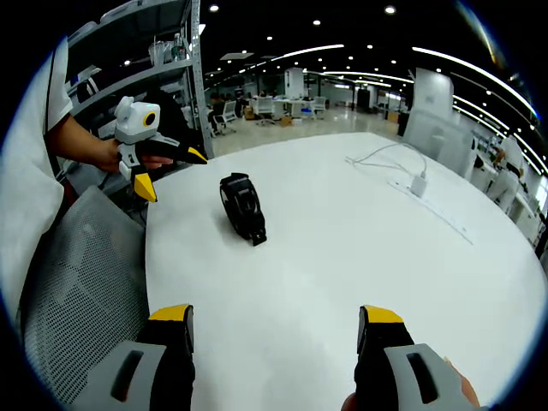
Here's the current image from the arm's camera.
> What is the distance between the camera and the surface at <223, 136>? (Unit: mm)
3214 millimeters
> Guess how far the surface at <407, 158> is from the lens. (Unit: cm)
57.1 centimeters
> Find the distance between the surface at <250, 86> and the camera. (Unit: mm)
4498 millimeters
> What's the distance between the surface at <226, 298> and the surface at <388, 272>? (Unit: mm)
222 millimeters
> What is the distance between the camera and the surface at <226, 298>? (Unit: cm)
20.0 centimeters
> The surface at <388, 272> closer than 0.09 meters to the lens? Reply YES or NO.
NO
